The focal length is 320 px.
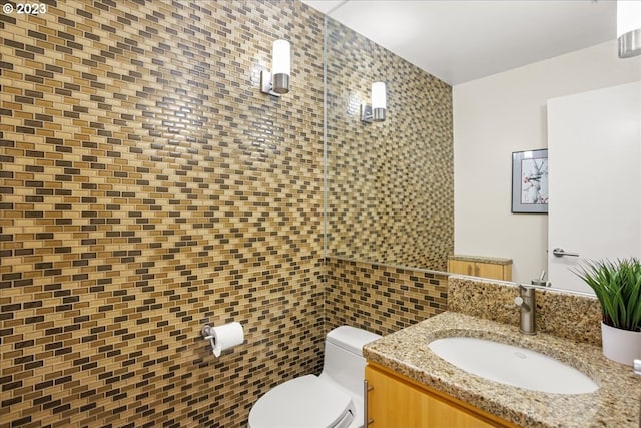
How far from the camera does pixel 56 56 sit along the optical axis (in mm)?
1106

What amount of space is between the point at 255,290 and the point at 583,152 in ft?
4.84

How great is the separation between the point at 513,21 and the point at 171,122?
1472 mm

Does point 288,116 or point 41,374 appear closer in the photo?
point 41,374

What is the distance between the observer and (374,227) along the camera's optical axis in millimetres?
1819

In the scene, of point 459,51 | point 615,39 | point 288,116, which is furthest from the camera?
point 288,116

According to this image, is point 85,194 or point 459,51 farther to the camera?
point 459,51

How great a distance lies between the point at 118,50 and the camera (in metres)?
1.23

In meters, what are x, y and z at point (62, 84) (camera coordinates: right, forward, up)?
(-0.90, 1.12, 0.45)

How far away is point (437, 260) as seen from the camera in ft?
4.83

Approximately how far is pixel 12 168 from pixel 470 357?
65.5 inches

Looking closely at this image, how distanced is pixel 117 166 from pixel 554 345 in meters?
1.66

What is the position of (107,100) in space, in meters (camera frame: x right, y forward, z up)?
(-0.80, 1.20, 0.42)

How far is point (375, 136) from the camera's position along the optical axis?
182 centimetres

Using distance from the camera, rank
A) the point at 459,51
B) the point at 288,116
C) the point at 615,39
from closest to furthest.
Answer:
the point at 615,39 → the point at 459,51 → the point at 288,116

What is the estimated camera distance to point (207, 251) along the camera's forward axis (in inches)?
57.4

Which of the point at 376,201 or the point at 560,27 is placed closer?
the point at 560,27

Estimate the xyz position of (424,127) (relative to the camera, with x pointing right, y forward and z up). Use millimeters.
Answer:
(508, 1574, 422)

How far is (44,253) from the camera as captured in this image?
1086 mm

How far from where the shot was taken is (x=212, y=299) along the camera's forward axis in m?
1.48

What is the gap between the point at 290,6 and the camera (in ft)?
5.92

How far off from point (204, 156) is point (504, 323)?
1.42 m

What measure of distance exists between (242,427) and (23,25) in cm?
184
